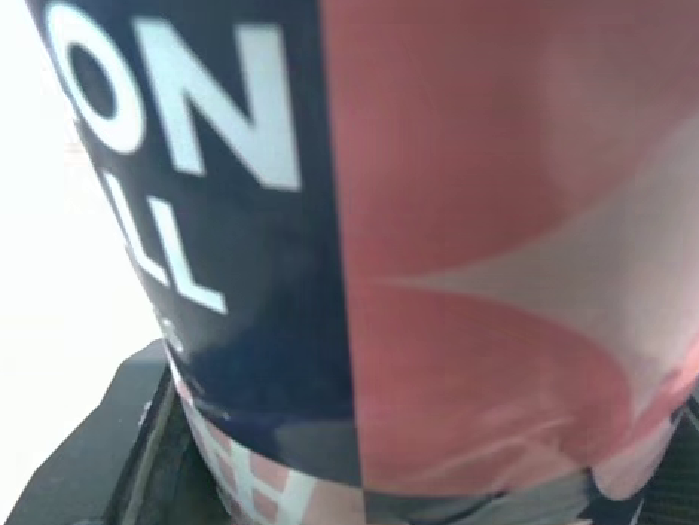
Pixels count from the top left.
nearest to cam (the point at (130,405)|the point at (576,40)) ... The point at (576,40)
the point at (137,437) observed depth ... 0.060 meters
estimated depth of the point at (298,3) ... 0.038 meters
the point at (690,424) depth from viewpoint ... 0.065 meters
